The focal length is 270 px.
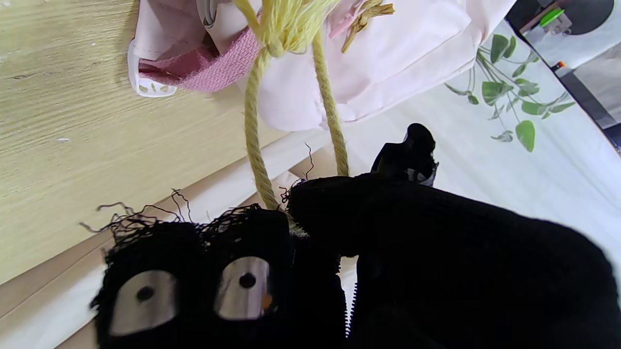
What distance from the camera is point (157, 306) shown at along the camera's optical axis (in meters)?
0.070

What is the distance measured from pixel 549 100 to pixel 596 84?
7.656 ft

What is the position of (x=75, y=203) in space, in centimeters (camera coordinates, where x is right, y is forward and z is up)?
(-23.8, 27.1, -3.0)

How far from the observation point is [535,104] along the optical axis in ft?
2.781

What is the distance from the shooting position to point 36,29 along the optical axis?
123 millimetres

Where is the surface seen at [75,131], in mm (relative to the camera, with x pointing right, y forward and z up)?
(-168, 191, 31)

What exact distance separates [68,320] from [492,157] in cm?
90.9

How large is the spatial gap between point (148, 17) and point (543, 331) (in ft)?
0.678

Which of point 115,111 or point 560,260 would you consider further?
point 115,111

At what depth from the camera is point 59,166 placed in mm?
212

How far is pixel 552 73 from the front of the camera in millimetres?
851

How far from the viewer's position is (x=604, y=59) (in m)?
2.178

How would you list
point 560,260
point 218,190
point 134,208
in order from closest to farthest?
point 560,260 < point 134,208 < point 218,190

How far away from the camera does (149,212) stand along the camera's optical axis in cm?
40.5

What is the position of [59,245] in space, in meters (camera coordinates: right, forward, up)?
(-0.308, 0.327, -0.089)

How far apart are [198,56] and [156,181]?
0.225 m

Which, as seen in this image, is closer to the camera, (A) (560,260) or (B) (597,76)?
(A) (560,260)

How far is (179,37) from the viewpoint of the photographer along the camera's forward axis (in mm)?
168

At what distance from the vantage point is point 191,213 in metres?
0.421

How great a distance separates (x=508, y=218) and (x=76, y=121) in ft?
0.810

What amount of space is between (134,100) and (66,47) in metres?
0.064

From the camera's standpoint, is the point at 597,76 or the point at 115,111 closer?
the point at 115,111

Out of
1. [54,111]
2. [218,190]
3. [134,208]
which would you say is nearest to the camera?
[54,111]
